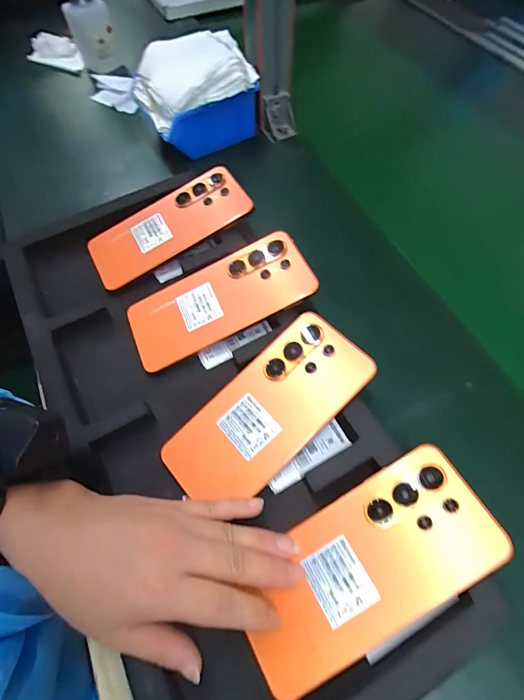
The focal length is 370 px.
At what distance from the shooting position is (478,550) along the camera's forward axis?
22.9 cm

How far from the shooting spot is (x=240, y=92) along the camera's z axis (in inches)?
17.31

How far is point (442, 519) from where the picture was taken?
0.239m

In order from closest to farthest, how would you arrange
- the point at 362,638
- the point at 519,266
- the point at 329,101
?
the point at 362,638
the point at 329,101
the point at 519,266

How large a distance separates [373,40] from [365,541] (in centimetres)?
124.6

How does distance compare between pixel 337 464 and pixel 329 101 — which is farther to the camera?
pixel 329 101

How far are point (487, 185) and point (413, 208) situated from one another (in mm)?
261

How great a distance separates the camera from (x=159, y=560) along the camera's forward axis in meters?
0.209

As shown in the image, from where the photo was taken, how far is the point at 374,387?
0.332 meters

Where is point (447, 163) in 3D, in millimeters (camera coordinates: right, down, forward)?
(679, -683, 1369)

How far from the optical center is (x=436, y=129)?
1.272 metres

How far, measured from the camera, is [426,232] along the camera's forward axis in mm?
1605

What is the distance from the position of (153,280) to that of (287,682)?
13.42 inches

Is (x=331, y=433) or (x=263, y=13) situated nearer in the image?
(x=331, y=433)

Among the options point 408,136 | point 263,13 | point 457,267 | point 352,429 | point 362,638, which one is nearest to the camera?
point 362,638

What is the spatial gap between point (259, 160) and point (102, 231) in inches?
9.59

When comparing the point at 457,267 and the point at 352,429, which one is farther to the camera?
the point at 457,267

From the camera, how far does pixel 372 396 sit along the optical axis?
0.327 metres

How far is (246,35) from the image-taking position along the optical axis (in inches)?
17.69

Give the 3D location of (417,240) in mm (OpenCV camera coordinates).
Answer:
(683, -480, 1645)

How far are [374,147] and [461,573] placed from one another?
1.385m

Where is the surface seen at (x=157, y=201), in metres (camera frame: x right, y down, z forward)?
(-0.112, -0.158, 0.400)

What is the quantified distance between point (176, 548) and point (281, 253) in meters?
0.248
